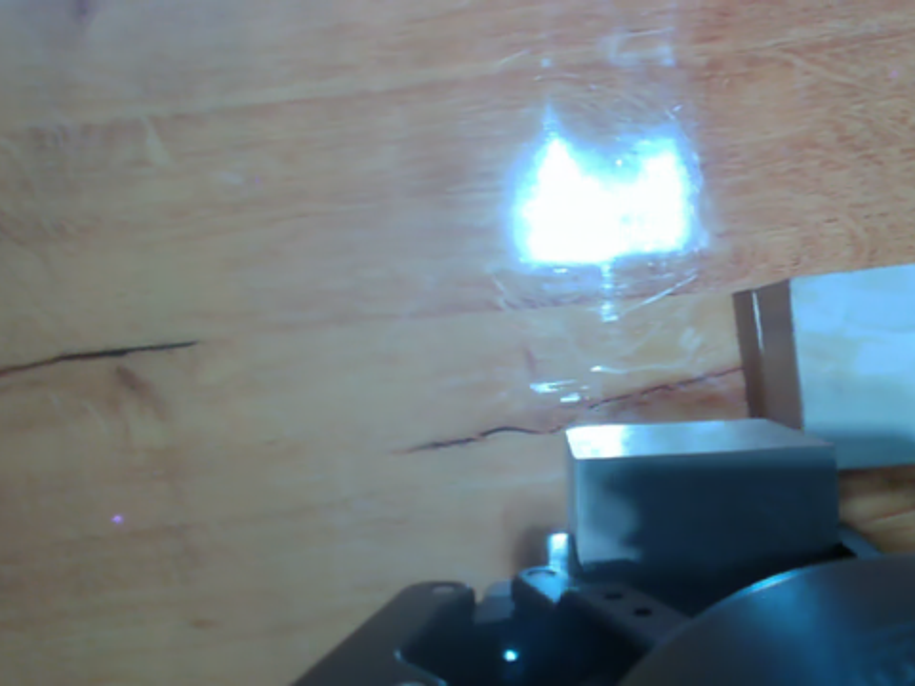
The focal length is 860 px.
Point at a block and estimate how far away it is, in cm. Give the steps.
Position in the image: (870, 343)
Edges: (862, 270), (880, 466)
Apparent size = sqrt((880 - 862)^2 + (466 - 270)^2) = 197 px
Actual size: about 5.7 cm
Distance from the camera = focal length * actual size / apparent size = 860 * 5.7 / 197 = 24.9 cm
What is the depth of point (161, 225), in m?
0.389
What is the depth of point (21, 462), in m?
0.397
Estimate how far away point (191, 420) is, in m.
0.392
